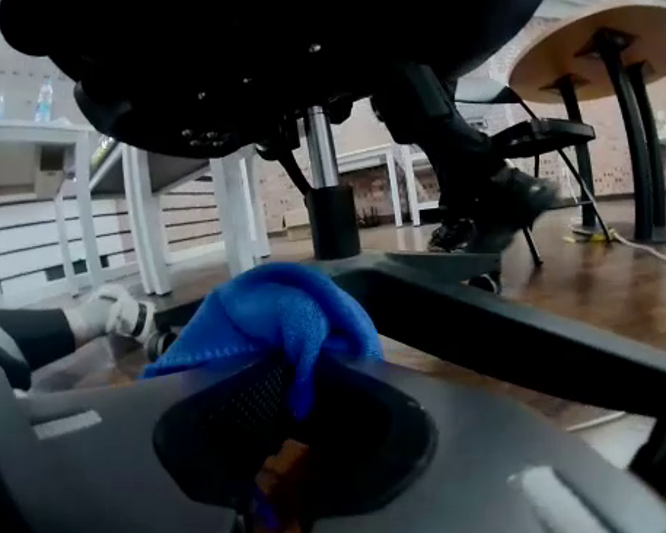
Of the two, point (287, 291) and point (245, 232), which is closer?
point (287, 291)

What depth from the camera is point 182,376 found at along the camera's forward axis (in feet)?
0.203

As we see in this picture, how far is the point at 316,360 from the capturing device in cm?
9.9

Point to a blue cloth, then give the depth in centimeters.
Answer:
[267,310], 9.9 centimeters

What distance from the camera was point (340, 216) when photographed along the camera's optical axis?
0.693 feet

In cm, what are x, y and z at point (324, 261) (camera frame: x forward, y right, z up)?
(22.0, -0.9, 0.5)

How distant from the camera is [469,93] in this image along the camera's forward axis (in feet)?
2.440

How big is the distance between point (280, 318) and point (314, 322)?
0.015m

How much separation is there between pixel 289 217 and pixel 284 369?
2.142 metres

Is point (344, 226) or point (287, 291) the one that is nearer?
point (287, 291)

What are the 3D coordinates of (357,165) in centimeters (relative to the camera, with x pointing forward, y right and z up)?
(205.6, 26.6, 99.7)

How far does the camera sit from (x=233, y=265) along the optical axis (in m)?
0.547

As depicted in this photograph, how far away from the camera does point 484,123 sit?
1.895 metres

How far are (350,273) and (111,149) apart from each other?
52.36 inches

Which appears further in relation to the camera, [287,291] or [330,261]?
[330,261]

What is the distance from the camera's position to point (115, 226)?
1.459 m

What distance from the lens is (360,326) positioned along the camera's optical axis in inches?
4.10

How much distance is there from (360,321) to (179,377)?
3.09 inches
